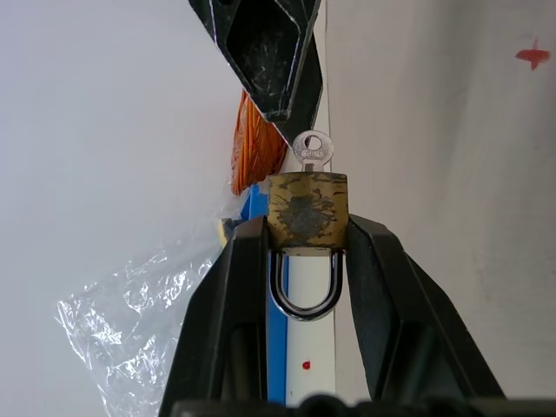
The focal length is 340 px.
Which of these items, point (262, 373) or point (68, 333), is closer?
point (262, 373)

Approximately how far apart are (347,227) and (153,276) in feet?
1.640

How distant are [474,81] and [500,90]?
0.018 meters

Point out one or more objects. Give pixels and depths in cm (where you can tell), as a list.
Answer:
- silver shackle (303, 294)
- brass padlock (307, 208): 9.3 cm
- small silver key (312, 149): 10.4 cm

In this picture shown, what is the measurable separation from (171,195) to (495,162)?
23.39 inches

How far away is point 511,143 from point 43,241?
612 millimetres

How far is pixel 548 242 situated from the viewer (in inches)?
4.63

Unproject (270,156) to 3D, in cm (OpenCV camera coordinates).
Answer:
(-1.0, -8.0, 53.5)

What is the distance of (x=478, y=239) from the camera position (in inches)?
5.84

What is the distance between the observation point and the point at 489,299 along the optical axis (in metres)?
0.139

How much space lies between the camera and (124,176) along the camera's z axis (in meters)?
0.614

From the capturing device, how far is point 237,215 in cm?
66.0

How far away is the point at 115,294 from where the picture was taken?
0.526m

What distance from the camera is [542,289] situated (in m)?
0.118

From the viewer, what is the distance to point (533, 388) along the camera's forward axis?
116mm

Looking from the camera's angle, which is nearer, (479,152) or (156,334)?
(479,152)

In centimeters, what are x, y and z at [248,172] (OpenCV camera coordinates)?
(-4.4, -5.5, 53.1)
